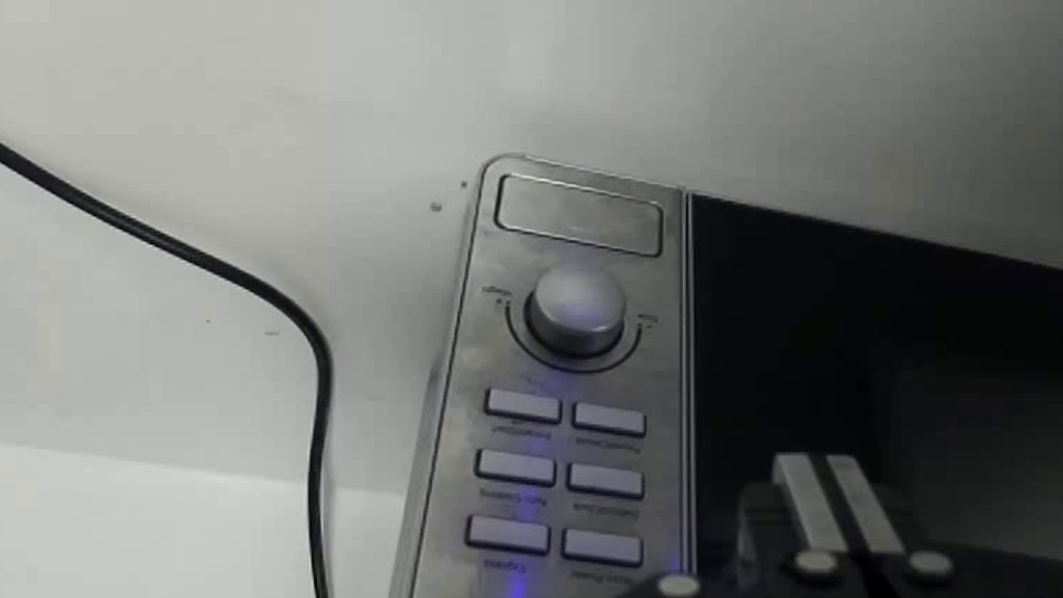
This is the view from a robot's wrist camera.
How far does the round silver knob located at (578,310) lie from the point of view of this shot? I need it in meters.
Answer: about 0.305m
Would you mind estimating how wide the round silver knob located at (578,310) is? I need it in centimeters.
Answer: about 3.1cm
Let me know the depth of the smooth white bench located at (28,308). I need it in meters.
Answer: about 0.456m
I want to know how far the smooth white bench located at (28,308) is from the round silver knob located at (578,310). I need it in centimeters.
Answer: about 30.9cm
